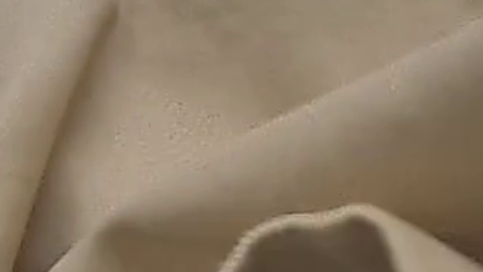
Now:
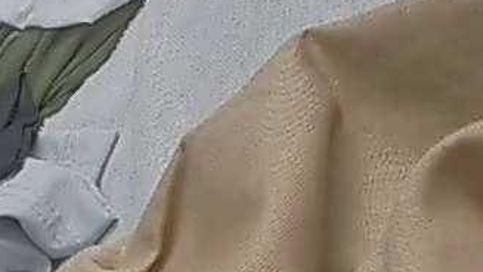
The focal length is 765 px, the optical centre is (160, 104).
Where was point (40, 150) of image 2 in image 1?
out of view
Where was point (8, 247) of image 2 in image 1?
out of view
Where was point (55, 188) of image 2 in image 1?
out of view
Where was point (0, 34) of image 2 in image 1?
out of view
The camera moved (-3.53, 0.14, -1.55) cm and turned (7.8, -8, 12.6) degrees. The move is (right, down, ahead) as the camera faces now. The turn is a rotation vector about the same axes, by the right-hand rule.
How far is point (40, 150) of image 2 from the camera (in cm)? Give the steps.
Match in image 1: out of view, so can't triangulate
Depth by eye ~ 37.0 cm
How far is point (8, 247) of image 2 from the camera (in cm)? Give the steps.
Match in image 1: out of view, so can't triangulate
Depth by eye ~ 32.6 cm
